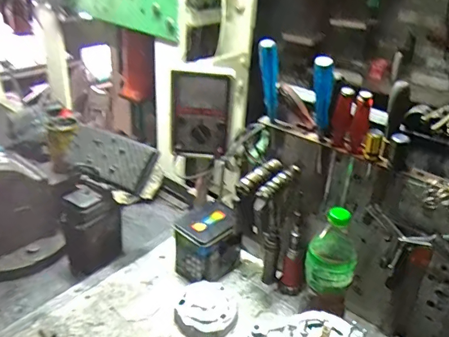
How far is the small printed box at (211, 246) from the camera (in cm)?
90.8
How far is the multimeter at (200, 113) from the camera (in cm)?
83.9
